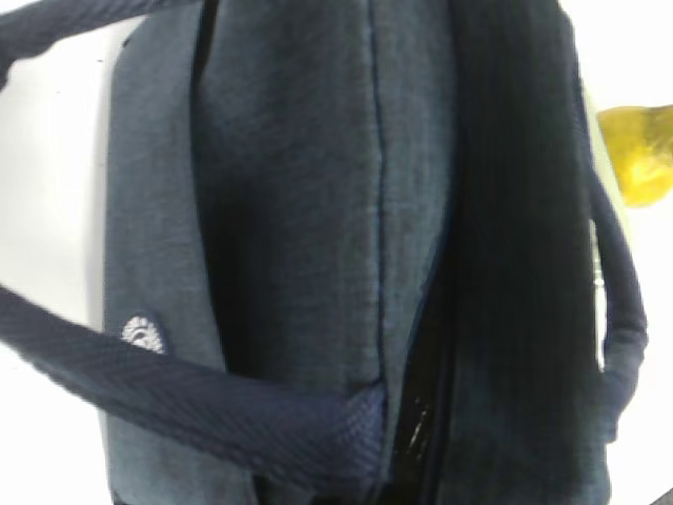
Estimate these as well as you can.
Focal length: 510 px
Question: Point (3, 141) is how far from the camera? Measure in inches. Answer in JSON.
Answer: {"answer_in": 9.1}

